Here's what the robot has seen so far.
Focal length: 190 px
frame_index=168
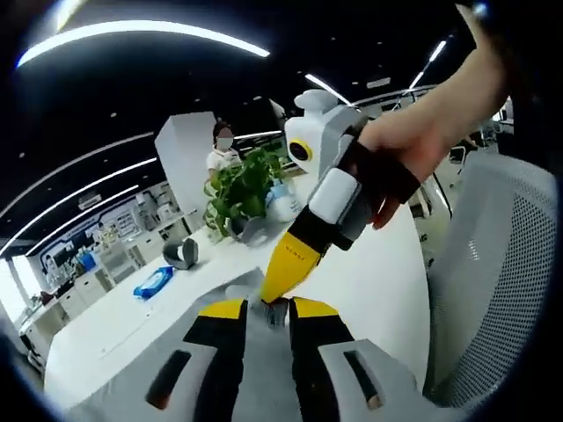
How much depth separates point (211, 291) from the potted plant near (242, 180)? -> 8.9 inches
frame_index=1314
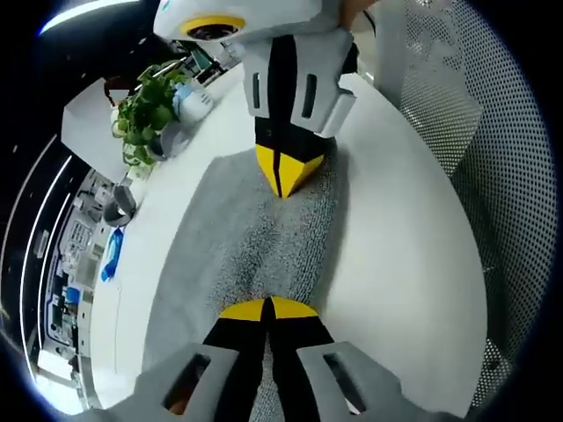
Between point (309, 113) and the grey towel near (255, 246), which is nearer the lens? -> Point (309, 113)
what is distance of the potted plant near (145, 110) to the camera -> 15.9 inches
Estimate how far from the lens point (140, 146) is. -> 18.8 inches
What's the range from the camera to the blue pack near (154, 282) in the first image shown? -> 20.8 inches
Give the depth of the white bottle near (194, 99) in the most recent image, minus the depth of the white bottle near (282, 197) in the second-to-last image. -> -7.8 inches
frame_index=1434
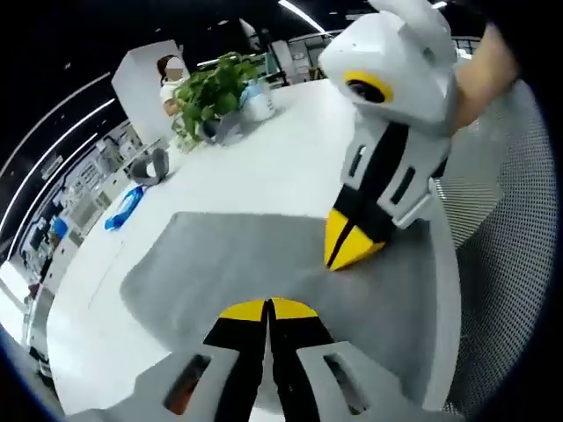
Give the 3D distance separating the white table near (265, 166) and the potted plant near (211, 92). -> 15.4 inches
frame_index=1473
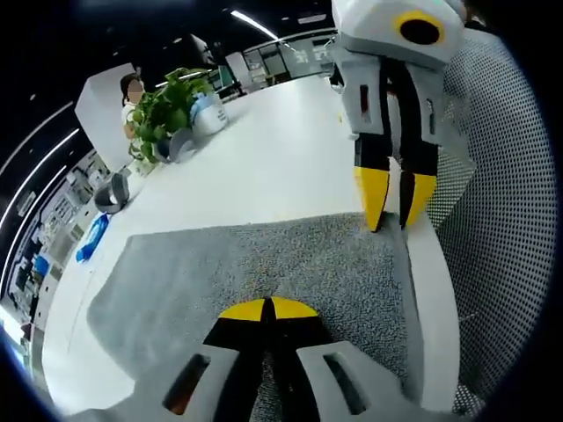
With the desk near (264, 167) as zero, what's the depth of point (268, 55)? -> 171.9 inches
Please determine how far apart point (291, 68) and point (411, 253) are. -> 272.3 inches
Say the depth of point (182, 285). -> 6.2 inches
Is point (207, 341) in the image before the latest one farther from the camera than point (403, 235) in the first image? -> No
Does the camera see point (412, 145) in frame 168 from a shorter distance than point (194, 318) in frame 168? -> Yes
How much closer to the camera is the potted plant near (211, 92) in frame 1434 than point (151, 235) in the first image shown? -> 72.3 inches
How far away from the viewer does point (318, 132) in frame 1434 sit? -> 15.2 inches
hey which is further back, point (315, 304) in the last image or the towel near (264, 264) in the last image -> The towel near (264, 264) in the last image
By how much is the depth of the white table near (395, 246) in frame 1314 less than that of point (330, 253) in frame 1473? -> 1.1 inches
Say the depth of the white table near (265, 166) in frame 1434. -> 13.3 inches
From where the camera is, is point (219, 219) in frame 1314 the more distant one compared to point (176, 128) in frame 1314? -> No
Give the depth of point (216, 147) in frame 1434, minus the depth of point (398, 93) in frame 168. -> -135.9 inches
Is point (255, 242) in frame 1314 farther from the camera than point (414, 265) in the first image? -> No
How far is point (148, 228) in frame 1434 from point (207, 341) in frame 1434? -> 14.4 inches
